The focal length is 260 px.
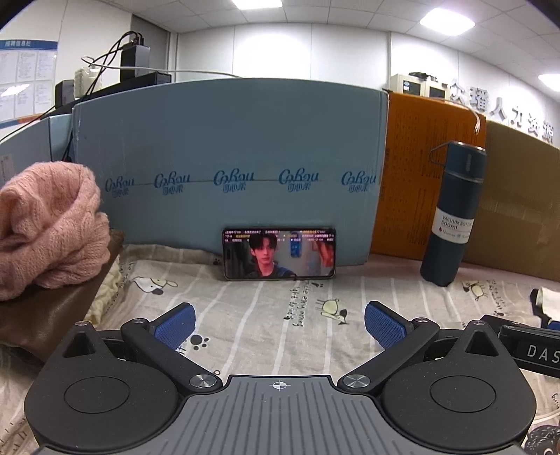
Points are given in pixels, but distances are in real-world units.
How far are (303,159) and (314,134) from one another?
0.122ft

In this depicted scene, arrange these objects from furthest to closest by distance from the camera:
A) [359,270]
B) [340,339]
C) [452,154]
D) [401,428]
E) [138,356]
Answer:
[359,270] → [452,154] → [340,339] → [138,356] → [401,428]

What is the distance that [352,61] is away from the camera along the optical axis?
10.088 ft

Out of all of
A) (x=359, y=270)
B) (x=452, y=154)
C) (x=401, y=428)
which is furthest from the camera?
(x=359, y=270)

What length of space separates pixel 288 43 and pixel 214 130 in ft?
12.95

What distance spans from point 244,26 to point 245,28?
0.04 m

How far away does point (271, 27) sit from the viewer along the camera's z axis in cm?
297.9

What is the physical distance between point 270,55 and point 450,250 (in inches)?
158.04

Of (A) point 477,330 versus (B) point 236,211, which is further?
(B) point 236,211

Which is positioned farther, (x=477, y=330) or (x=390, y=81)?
(x=390, y=81)

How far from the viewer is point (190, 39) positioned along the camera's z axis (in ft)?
10.25

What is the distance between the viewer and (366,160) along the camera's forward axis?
0.34 metres

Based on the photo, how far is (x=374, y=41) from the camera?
113.13 inches

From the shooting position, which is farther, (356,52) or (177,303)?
(356,52)

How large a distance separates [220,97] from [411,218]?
36.1 cm

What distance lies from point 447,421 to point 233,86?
1.165 feet

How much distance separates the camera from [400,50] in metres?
2.82

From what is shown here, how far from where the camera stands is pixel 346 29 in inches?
112.49

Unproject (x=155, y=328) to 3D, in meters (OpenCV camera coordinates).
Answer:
(-0.051, 0.036, 0.094)

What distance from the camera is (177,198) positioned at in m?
0.34

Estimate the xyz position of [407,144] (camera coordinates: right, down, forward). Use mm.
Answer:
(207, -158, 370)

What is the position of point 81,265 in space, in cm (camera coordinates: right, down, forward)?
(-18.3, 2.3, 18.8)

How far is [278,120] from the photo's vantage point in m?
0.31
